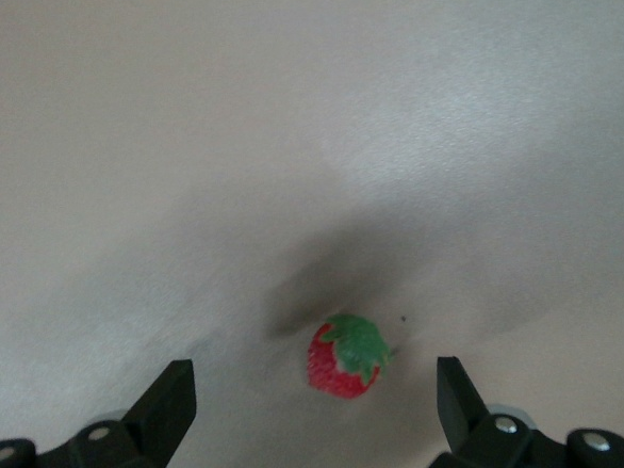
Prompt: Right or left: which way to slide the gripper toward the small red strawberry? Use a full sentence.
Response: Measured against the claw, the small red strawberry lies right.

Prompt: The small red strawberry — depth? Use a full sentence.
Response: Measured from the camera, the small red strawberry is 15.9 cm away.

